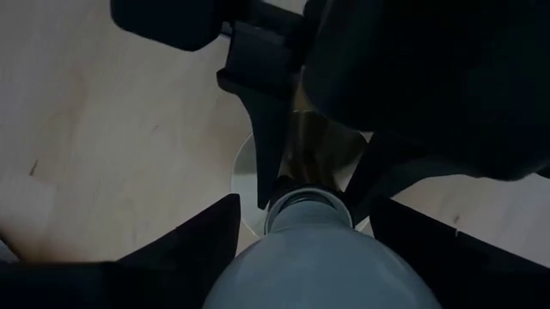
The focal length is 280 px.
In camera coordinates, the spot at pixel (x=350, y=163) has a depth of 19.0 centimetres.
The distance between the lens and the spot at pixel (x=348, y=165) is 19.0 centimetres.
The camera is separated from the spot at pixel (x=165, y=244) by 6.6 centimetres.
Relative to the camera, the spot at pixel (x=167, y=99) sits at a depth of 18.7 centimetres.
